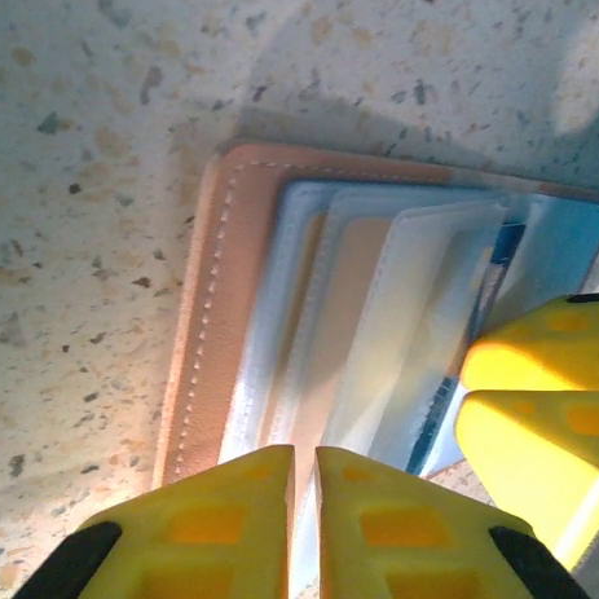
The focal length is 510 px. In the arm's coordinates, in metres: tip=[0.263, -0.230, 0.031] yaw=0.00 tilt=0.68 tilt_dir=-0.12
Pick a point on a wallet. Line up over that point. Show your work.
Wallet: at (347, 276)
Where the gripper would land: (266, 432)
Offset right in the image: about 0.021 m
Offset up in the image: about 0.029 m
Image right, in the arm's axes = (cos(yaw), sin(yaw)) = (cos(0.00), sin(0.00)) = (1.000, 0.000)
Image up, in the arm's axes = (-sin(yaw), cos(yaw)) = (0.000, 1.000)
Move = offset right * image right + offset up * image up = 0.021 * (1.000, 0.000) + 0.029 * (0.000, 1.000) = (0.021, 0.029) m
Goal = tip + move = (0.263, -0.230) + (0.021, 0.029) = (0.284, -0.201) m
Distance to move = sqrt(0.021^2 + 0.029^2) = 0.036 m
Lined up already (within 0.02 m)? 0.036 >= 0.02, so no
